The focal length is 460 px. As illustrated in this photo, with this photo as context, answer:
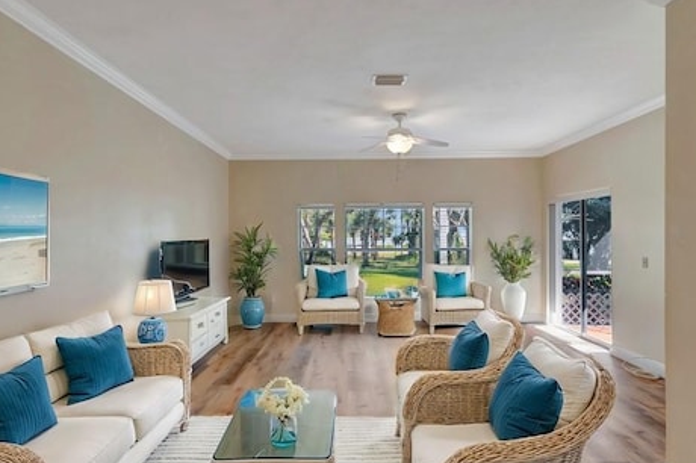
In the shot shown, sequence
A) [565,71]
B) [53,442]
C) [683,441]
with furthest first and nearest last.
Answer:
1. [565,71]
2. [683,441]
3. [53,442]

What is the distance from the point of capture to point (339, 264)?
299 inches

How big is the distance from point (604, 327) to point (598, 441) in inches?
138

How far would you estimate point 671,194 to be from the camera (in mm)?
2590

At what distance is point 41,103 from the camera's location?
2.98 meters

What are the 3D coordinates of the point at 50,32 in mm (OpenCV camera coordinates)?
(-1938, -1293, 2980)

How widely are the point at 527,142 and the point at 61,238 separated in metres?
6.13

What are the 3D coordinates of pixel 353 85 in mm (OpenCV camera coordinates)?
(44, -1296, 4126)

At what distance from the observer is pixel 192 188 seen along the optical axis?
19.2 feet

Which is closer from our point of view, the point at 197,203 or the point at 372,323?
the point at 197,203

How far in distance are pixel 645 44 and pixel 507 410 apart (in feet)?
9.52

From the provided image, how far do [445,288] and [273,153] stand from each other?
11.4 feet

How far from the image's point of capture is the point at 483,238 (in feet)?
24.9

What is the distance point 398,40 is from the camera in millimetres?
3219

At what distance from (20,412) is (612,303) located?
582 cm

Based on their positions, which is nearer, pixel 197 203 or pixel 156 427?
pixel 156 427

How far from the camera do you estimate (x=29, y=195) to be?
2806mm

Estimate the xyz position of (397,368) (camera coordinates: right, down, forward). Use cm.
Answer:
(35, 97, 322)

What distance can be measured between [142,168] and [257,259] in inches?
117

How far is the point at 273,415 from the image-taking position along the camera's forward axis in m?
2.36

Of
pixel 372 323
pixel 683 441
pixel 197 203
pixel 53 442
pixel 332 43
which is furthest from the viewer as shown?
pixel 372 323

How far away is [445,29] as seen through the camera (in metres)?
3.07

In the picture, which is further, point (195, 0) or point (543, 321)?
point (543, 321)
